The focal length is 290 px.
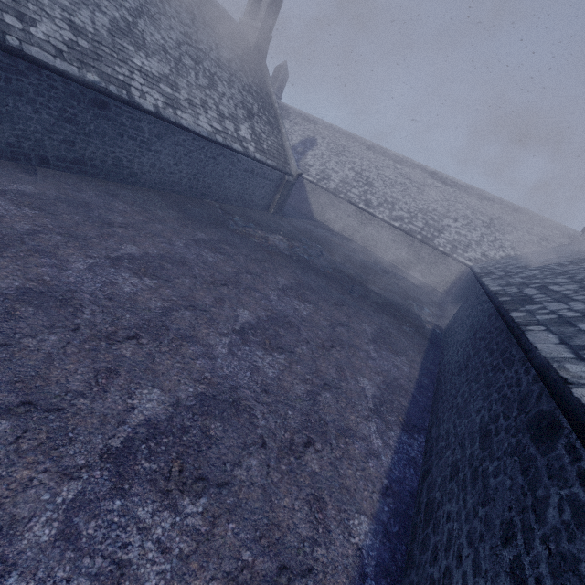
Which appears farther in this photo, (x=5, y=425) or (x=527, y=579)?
(x=5, y=425)

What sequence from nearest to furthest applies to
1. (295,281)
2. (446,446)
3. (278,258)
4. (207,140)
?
(446,446)
(295,281)
(278,258)
(207,140)

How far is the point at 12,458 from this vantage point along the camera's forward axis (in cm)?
283

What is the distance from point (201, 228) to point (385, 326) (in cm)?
784

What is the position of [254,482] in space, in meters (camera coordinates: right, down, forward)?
(-0.48, 2.40, 3.70)

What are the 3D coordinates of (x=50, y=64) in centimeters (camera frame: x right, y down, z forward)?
(-659, -622, 797)

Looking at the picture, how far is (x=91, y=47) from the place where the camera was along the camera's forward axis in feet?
30.1

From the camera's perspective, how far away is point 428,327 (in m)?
13.3

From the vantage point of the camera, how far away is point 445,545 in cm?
317

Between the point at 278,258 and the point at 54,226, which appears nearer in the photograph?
the point at 54,226

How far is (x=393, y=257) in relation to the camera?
1018 inches

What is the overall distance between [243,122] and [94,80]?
8200 millimetres

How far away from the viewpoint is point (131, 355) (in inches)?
178

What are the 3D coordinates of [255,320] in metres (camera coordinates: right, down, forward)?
(-0.90, 0.68, 7.08)

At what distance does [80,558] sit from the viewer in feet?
8.11

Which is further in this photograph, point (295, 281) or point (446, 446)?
point (295, 281)

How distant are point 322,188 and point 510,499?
2818 cm

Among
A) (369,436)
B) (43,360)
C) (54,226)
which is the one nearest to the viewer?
(43,360)

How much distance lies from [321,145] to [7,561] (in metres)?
34.5

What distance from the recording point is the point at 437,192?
90.6ft

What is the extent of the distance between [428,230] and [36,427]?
2691 cm

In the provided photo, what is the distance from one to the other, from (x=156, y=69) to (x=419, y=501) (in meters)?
15.4

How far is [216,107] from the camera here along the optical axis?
14.1 metres
